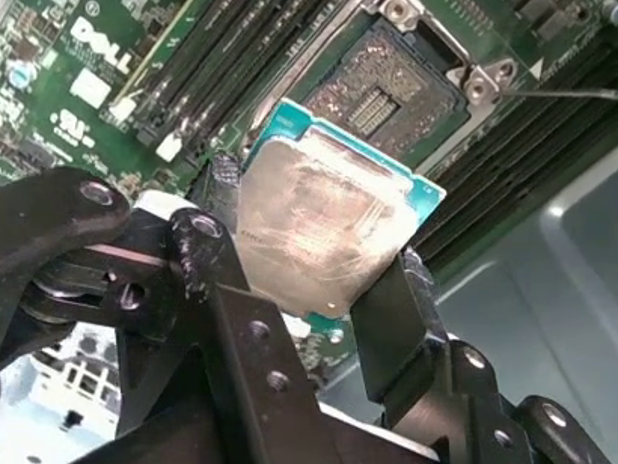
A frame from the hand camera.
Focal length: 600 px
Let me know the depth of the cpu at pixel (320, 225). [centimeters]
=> Approximately 14.2 cm.
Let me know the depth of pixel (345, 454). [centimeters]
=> Approximately 8.2 cm.
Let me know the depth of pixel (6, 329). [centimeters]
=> Approximately 8.9 cm.
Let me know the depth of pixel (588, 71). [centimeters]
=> Approximately 24.9 cm.
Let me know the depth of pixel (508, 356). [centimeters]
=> Approximately 24.6 cm.
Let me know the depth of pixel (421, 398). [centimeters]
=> Approximately 11.4 cm.
